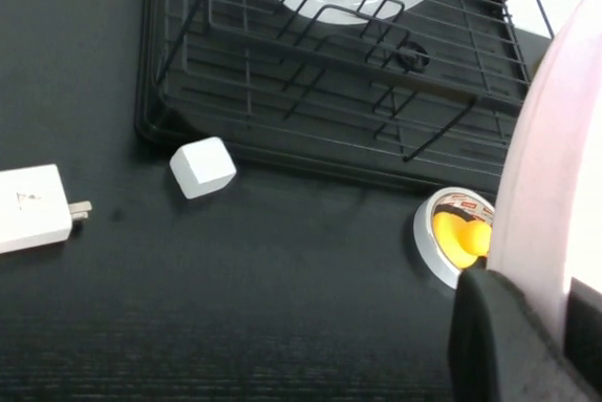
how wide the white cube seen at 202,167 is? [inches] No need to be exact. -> 2 in
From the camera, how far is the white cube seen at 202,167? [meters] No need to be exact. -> 0.47 m
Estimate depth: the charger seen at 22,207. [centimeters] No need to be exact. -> 39 cm
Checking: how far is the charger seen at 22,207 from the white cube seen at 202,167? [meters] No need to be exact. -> 0.13 m
